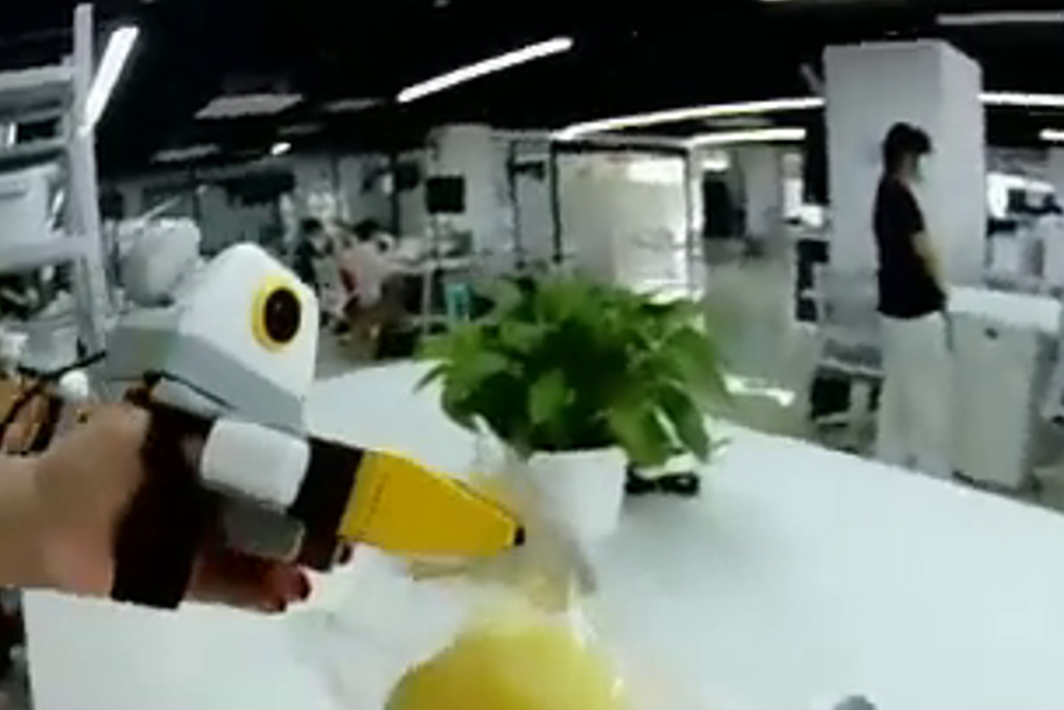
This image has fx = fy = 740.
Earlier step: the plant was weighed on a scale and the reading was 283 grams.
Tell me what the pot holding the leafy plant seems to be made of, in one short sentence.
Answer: It looks like smooth plastic or ceramic.
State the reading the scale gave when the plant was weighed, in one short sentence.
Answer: The scale read 283 grams.
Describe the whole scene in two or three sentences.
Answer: A hand reaches in from the left, holding a white, dark and yellow device over a white table with a leafy green plant on it. Behind the table is a large open indoor space with a dark ceiling and long strip lights. A person in a dark top and light trousers stands on the right, near a pale pillar.
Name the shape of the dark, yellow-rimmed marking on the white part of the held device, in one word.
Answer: Circle
Can the hand, opened 13 cm, get around the potted plant at (575, 375)? (yes/no)
Answer: No
